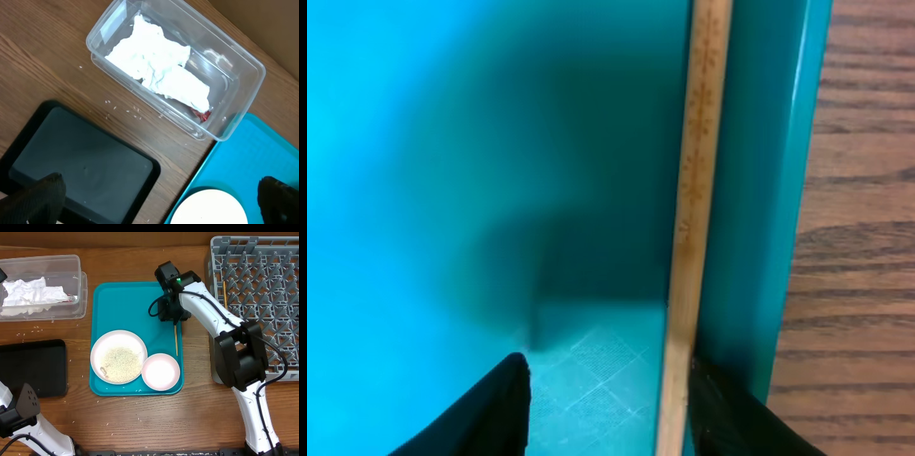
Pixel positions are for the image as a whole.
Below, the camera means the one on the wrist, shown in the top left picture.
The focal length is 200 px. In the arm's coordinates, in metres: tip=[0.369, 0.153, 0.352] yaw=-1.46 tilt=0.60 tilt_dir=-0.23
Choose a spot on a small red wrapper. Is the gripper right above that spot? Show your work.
Small red wrapper: pixel (200, 115)
Going straight down, the gripper lands at: (126, 143)
Offset right in the image ≈ 0.156 m
Offset up in the image ≈ 0.064 m
Image right, in the arm's axes = (cos(yaw), sin(yaw)) = (cos(-1.46), sin(-1.46)) = (0.111, -0.994)
Image up, in the arm's axes = (-sin(yaw), cos(yaw)) = (0.994, 0.111)
Move = offset right * image right + offset up * image up = 0.156 * (0.111, -0.994) + 0.064 * (0.994, 0.111) = (0.081, -0.148) m
Goal = tip + move = (0.369, 0.153) + (0.081, -0.148) = (0.450, 0.005) m
Length of the move = sqrt(0.081^2 + (-0.148)^2) = 0.169 m
Lined up (within 0.02 m)? 0.169 >= 0.02, so no
